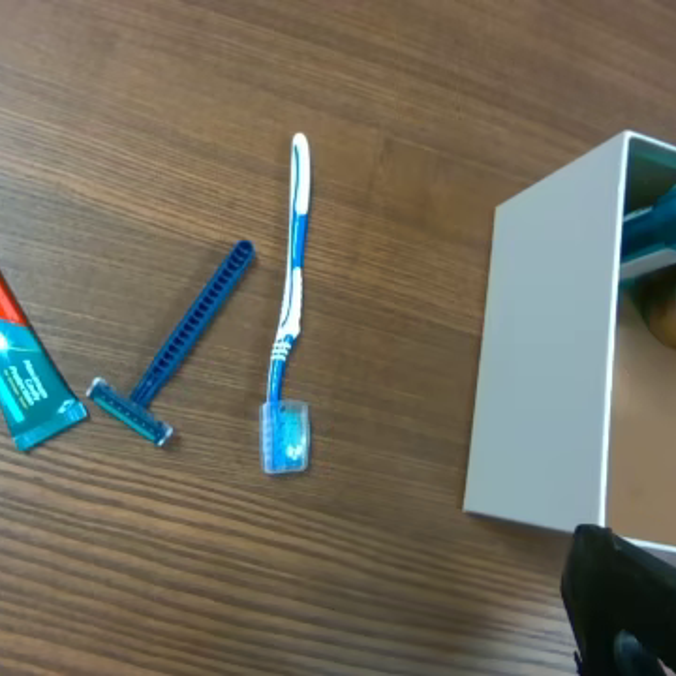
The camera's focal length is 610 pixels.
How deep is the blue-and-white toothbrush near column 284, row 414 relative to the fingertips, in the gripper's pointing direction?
19.5 cm.
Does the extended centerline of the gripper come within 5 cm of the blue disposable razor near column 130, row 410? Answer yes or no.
No.
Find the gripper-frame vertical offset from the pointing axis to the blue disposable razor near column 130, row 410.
Down: 8.7 cm.
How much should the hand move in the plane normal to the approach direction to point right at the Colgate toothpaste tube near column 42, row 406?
Left: 10.8 cm / down: 8.1 cm.
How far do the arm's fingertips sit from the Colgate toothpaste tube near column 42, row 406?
21.8 cm.
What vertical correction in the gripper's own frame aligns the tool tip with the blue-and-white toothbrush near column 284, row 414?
Down: 10.0 cm.
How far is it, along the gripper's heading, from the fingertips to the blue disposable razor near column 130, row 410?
17.8 cm.
